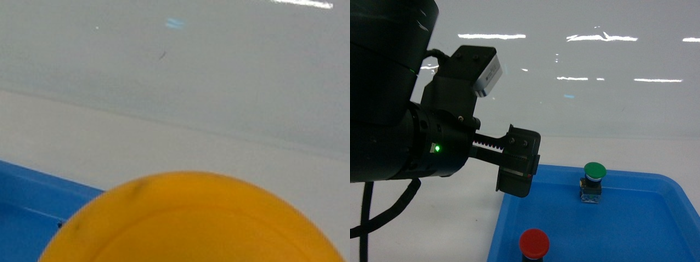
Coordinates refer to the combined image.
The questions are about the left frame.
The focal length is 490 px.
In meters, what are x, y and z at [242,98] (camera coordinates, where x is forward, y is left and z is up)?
(0.588, -0.076, 0.037)

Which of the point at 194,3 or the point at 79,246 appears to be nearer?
the point at 79,246

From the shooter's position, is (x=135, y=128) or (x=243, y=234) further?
(x=135, y=128)

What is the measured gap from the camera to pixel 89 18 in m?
0.571

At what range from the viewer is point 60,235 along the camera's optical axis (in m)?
0.072

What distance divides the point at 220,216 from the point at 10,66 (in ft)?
1.886

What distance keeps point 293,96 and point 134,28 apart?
0.650 ft

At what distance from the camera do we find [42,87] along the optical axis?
602mm

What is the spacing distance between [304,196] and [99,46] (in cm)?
28.5

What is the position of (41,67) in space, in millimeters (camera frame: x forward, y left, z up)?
(595, 166, 80)

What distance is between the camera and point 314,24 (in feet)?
1.831

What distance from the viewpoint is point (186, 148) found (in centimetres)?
55.1

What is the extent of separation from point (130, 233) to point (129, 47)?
0.522m

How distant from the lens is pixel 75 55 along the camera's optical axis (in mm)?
586

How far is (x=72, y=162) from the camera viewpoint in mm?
499

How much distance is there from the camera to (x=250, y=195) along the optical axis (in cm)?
7.6
